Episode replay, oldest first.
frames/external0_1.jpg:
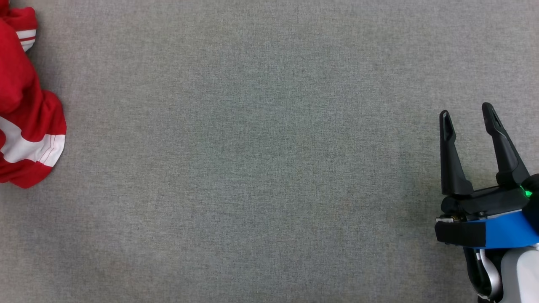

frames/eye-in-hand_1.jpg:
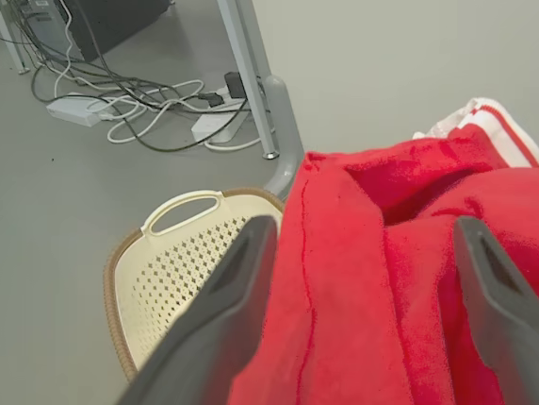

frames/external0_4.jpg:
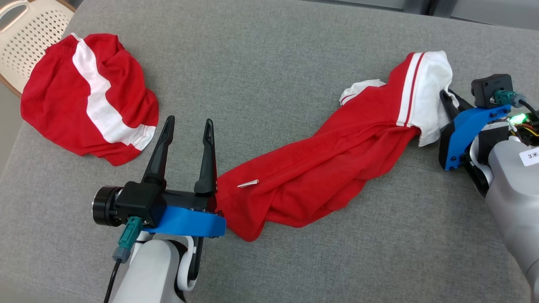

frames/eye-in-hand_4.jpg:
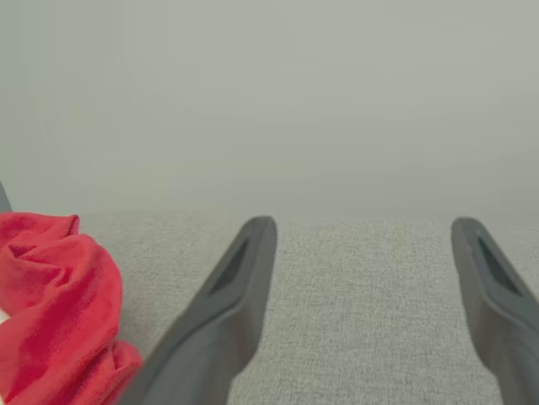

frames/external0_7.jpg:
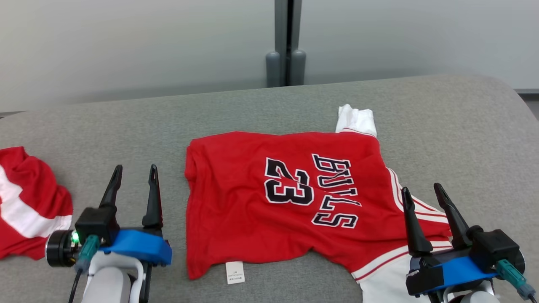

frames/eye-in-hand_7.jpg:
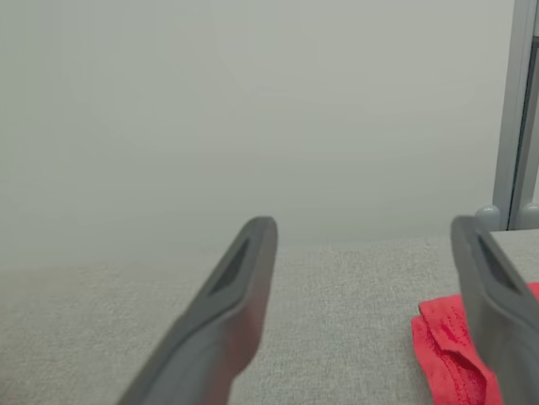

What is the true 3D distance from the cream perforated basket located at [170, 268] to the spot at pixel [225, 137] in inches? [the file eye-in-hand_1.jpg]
About 20.7 inches
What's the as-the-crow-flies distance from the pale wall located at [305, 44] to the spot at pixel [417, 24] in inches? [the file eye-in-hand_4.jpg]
About 5.9 inches
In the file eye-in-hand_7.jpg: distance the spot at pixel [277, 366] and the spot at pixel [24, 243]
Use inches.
About 24.8 inches
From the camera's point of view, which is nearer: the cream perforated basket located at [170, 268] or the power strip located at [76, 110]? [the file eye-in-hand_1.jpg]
The cream perforated basket
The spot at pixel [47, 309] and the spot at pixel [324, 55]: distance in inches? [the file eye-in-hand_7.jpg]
About 16.1 inches
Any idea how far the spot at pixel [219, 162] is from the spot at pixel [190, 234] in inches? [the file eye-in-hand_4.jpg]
About 14.1 inches
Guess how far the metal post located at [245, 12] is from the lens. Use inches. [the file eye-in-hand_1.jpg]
About 28.4 inches
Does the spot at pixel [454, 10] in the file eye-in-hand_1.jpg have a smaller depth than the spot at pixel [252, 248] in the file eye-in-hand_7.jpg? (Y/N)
N
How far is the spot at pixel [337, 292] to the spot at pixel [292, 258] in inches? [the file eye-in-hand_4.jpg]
About 2.1 inches
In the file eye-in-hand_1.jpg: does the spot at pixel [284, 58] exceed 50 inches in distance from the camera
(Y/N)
N
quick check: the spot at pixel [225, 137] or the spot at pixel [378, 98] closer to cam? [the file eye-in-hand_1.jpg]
The spot at pixel [378, 98]
